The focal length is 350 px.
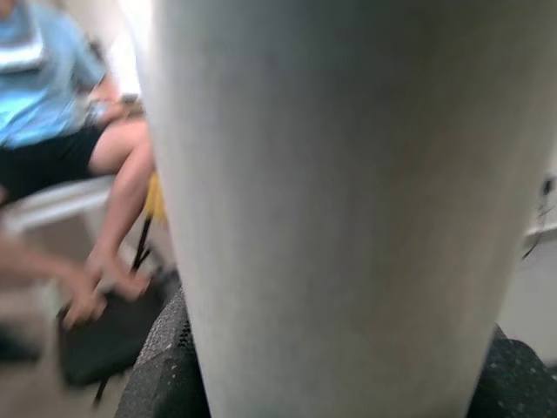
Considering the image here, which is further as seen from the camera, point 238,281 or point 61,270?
point 61,270

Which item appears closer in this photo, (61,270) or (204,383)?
(204,383)

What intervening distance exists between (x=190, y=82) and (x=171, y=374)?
49 mm

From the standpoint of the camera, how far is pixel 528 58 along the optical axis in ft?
0.138

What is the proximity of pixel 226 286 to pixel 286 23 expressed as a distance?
40 mm

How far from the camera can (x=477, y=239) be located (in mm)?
51

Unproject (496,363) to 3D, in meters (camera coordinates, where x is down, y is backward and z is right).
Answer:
(0.028, -0.064, 0.039)

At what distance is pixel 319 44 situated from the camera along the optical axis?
0.041m

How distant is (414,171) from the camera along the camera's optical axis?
0.148 ft

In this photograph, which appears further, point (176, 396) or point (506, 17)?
point (176, 396)

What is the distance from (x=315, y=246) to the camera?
5.0 cm

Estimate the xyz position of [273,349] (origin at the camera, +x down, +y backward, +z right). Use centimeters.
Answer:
(2.4, -6.0, -0.1)

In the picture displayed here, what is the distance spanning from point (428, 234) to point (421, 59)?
23mm

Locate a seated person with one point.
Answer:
(70, 138)

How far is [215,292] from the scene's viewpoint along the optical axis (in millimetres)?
61

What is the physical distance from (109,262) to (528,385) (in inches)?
39.99

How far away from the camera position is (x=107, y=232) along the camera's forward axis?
928 mm

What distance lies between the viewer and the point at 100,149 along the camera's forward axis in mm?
939
